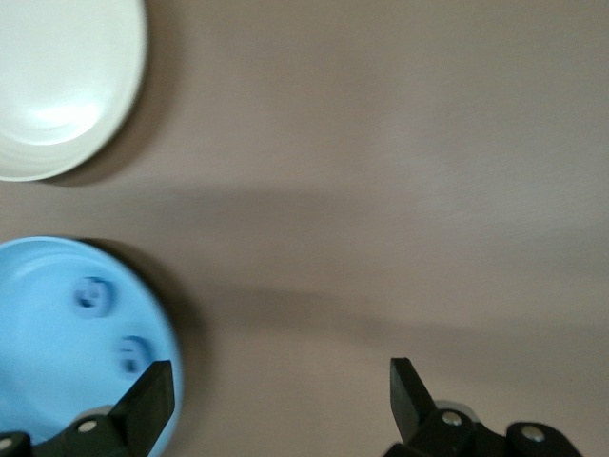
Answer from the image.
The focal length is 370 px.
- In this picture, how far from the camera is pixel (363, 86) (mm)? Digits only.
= 242
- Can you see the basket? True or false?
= False
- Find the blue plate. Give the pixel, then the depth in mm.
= (38, 381), 296 millimetres
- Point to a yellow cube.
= Not visible
